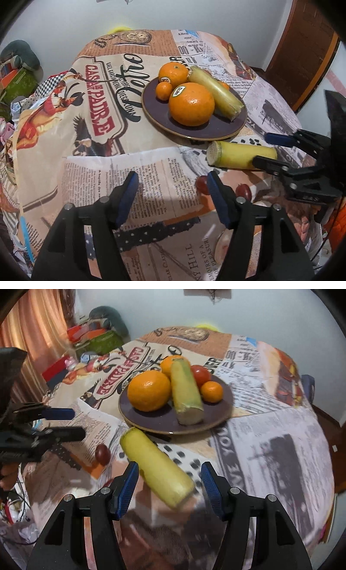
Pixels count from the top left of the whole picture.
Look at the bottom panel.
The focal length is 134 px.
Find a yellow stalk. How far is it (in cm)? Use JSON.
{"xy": [156, 469], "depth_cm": 12.3}
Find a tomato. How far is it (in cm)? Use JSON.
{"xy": [201, 374], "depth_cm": 20.5}
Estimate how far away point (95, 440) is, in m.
0.187
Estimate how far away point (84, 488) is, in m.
0.138
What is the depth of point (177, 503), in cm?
10.5
